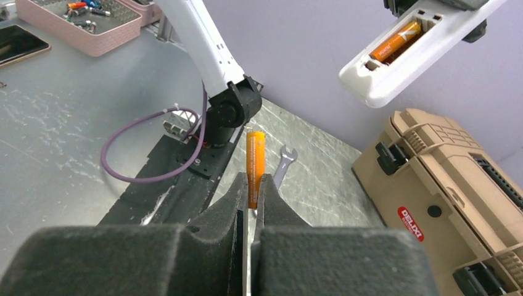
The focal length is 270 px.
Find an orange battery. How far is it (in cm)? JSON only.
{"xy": [411, 30], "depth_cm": 20.1}
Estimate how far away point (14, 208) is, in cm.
33.1
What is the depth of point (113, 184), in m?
0.41
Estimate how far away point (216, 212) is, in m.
0.09
